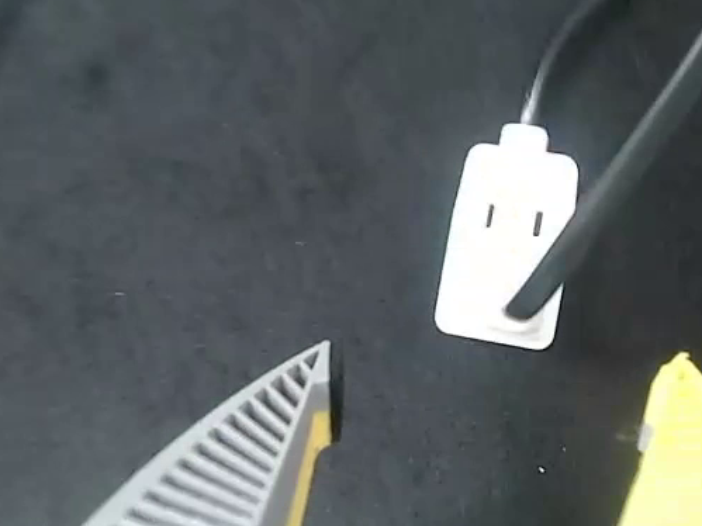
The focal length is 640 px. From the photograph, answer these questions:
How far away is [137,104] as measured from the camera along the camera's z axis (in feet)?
0.604

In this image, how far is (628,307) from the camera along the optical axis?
167 mm

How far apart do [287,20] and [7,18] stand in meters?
0.083

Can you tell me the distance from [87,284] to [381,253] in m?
0.084

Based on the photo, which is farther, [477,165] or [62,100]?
[62,100]

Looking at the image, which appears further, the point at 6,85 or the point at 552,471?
the point at 6,85

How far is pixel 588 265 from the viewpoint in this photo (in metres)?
0.169

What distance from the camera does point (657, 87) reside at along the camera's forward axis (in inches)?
6.60

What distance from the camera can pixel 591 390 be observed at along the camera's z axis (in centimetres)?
16.8

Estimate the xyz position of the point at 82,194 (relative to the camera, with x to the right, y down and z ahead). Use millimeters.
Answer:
(-76, -19, 185)

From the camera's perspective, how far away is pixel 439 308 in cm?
16.0

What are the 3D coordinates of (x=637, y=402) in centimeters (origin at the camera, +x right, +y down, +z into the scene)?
(7.5, 3.7, 16.7)

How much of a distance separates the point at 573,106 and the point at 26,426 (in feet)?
0.580

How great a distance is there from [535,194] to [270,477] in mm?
93

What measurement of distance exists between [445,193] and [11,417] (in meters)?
0.138

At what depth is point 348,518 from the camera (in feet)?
0.576

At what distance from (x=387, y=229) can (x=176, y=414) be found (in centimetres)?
7.8

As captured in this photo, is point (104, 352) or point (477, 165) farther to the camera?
point (104, 352)

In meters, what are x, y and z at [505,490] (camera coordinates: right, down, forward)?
(0.041, 0.061, 0.170)

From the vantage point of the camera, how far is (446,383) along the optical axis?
17.3cm

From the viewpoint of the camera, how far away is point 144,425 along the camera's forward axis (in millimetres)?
182
